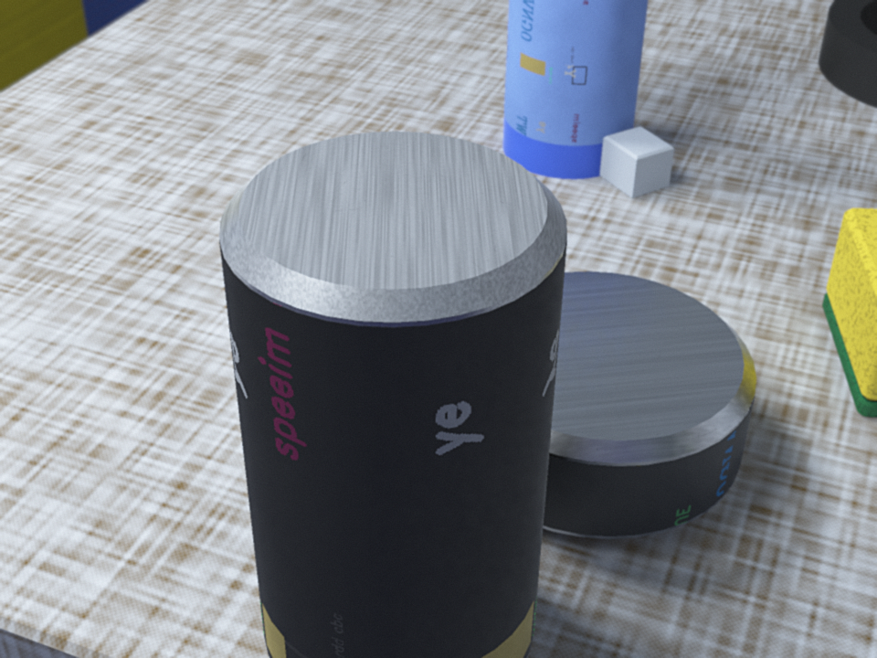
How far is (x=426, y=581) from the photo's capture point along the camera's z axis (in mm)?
245

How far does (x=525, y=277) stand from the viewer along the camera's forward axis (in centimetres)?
21.6

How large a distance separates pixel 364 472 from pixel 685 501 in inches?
4.88

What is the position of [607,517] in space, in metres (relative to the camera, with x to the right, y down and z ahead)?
(0.044, 0.049, 0.318)

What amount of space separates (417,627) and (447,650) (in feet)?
0.04

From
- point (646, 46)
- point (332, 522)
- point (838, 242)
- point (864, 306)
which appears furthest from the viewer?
point (646, 46)

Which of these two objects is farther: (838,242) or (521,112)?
(521,112)

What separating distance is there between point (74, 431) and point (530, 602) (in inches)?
6.16

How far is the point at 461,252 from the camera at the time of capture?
21.7 cm

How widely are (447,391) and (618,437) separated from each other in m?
0.10

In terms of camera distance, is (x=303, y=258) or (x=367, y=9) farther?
(x=367, y=9)

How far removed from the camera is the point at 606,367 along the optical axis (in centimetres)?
33.2

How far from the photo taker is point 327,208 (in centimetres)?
22.9

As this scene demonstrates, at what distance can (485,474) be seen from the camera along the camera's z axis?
0.23 meters

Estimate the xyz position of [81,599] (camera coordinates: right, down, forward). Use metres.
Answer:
(-0.090, 0.069, 0.310)

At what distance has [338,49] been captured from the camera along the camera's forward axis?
58.5cm

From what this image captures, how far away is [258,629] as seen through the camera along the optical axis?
0.993ft

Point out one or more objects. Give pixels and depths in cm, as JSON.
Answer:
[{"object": "block", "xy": [636, 162], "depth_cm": 46.4}]
